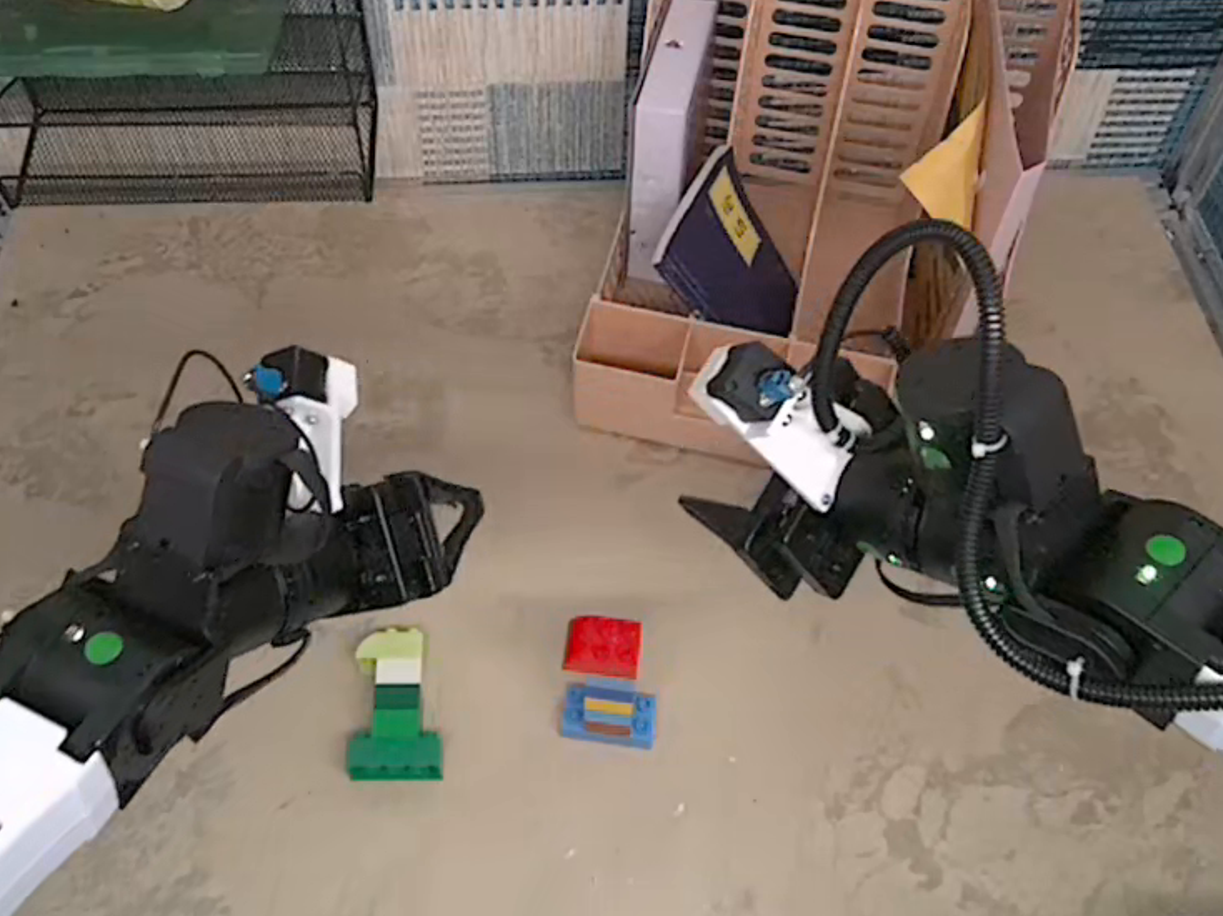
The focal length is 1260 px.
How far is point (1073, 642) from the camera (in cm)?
51.9
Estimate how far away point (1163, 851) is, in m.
0.844
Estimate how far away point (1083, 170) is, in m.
1.272
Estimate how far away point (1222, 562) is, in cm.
52.4
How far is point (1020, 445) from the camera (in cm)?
52.2
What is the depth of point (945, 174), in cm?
87.8
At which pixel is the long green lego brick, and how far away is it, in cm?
(374, 758), 86.6 cm
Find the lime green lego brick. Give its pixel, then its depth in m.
(379, 647), 0.909 m
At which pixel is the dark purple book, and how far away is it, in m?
(720, 255), 1.043 m
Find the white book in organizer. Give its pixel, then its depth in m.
(675, 99), 0.997 m
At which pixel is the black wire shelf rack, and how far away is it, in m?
(82, 95), 1.169 m
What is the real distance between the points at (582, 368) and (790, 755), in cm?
31.8
